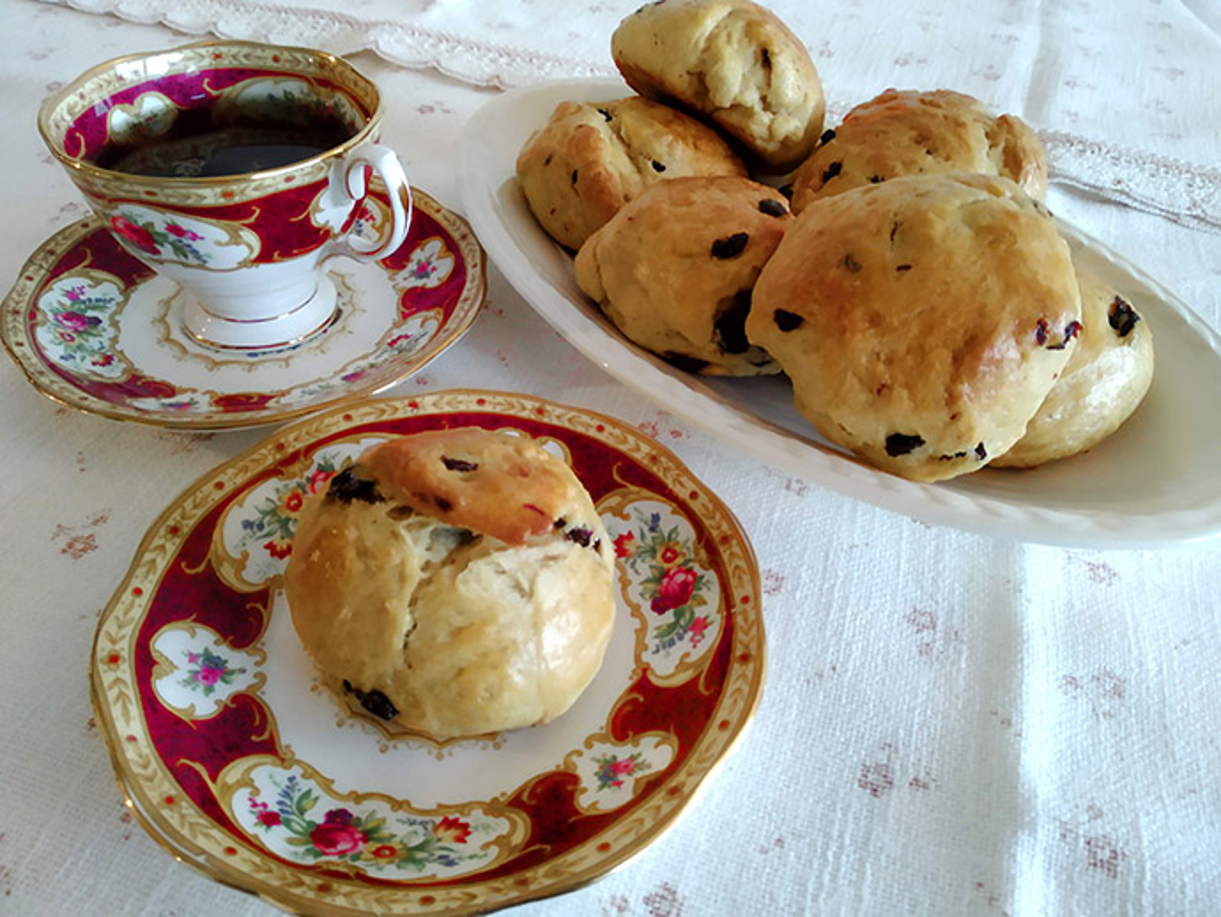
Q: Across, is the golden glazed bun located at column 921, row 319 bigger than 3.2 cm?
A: yes
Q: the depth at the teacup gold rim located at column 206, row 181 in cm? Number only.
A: 25.4
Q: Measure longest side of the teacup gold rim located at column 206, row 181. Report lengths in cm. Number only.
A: 8.9
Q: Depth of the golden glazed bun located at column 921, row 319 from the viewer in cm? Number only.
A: 22.3
